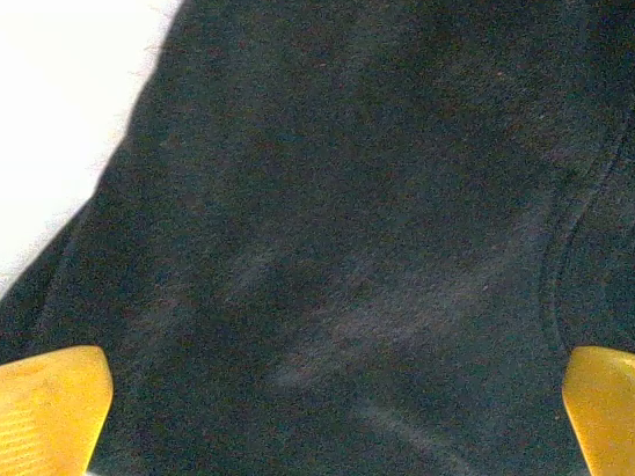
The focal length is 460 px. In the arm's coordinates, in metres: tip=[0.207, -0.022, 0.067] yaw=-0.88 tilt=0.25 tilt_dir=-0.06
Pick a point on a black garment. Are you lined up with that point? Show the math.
Black garment: pixel (407, 171)
Spot straight below the gripper: (307, 272)
Error right in the image ≈ 0.030 m
Error up in the image ≈ 0.031 m
Image right, in the arm's axes = (cos(yaw), sin(yaw)) = (cos(-0.88), sin(-0.88)) = (0.637, -0.771)
Image up, in the arm's axes = (-sin(yaw), cos(yaw)) = (0.771, 0.637)
Move = error right × image right + error up × image up = 0.030 × (0.637, -0.771) + 0.031 × (0.771, 0.637) = (0.043, -0.003) m
Target = tip + move = (0.207, -0.022) + (0.043, -0.003) = (0.250, -0.025) m
Length of the move = √(0.043² + (-0.003)²) = 0.043 m
Lined up (within 0.02 m)? 0.043 ≥ 0.02, so no
